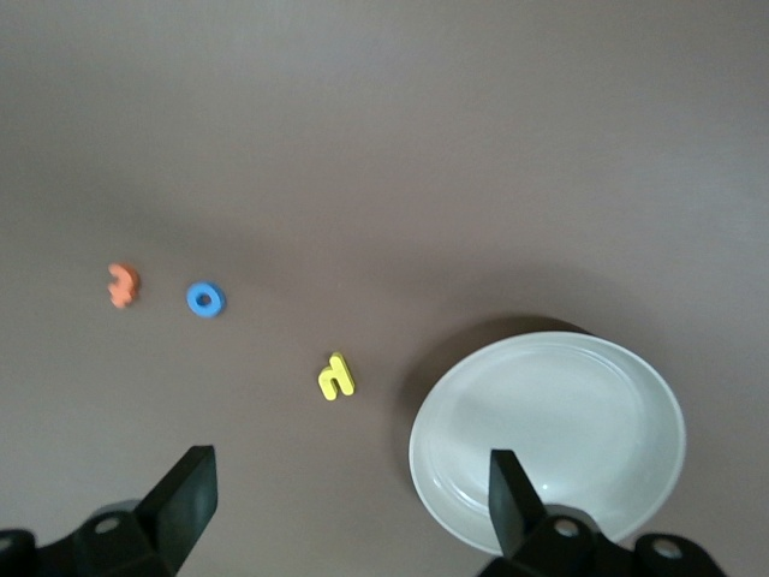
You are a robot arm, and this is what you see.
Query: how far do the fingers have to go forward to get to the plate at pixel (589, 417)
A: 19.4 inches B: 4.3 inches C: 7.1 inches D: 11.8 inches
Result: C
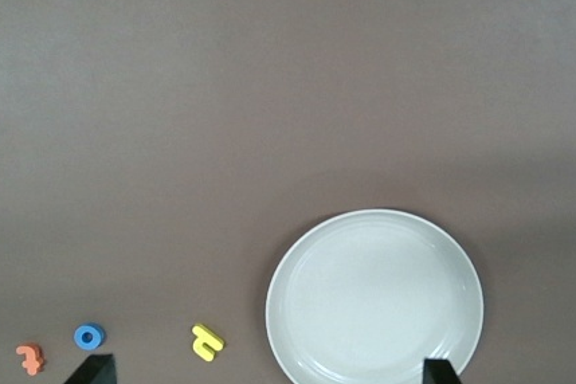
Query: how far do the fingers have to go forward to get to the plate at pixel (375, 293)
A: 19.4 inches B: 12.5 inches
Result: B
